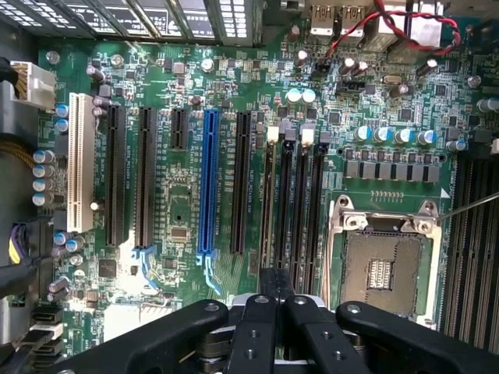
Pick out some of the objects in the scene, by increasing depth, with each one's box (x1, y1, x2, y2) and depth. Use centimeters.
1. white power connector: [10, 61, 56, 111], 17.9 cm
2. green motherboard: [39, 33, 480, 355], 19.5 cm

